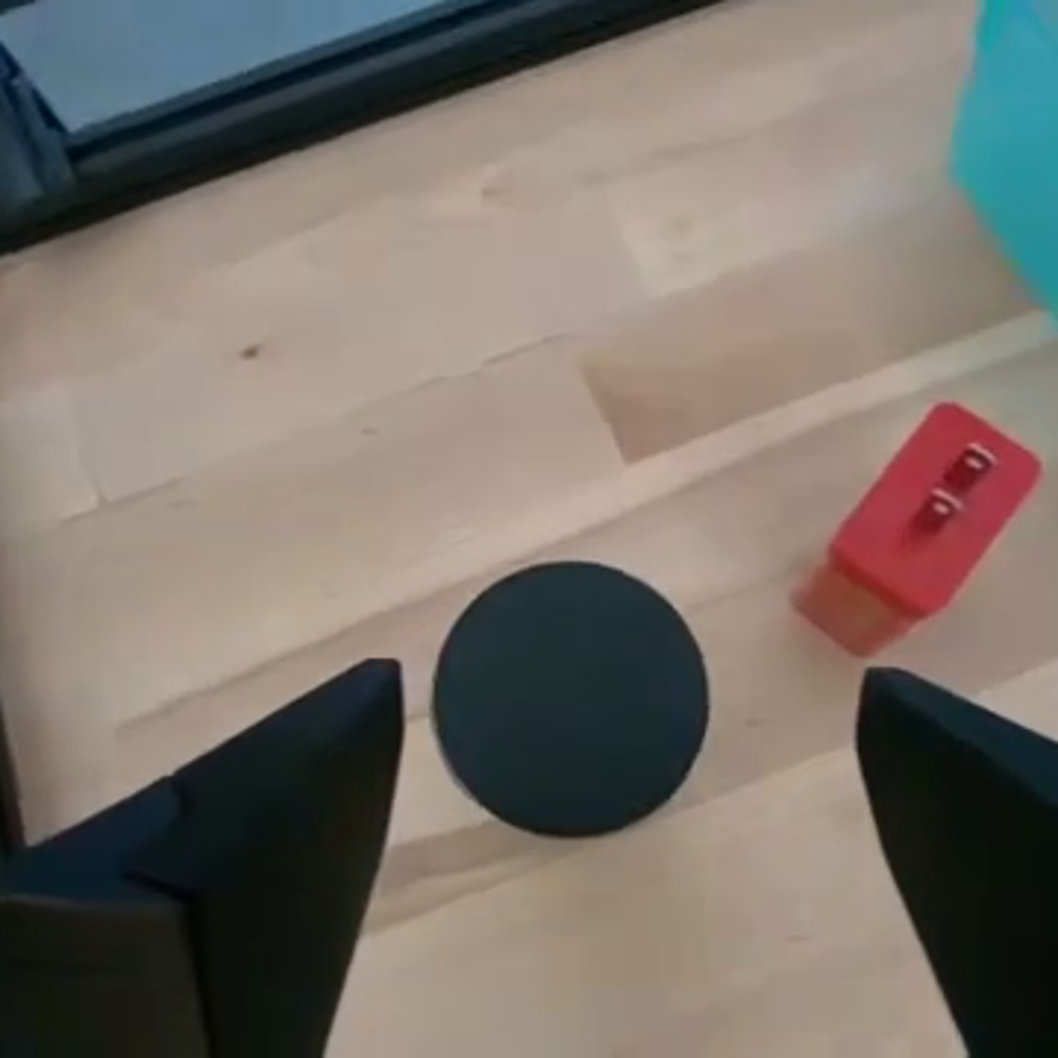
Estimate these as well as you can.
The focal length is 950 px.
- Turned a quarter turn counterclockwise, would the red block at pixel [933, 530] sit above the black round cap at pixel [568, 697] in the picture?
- yes
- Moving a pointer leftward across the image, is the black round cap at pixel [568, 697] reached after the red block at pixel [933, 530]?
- yes
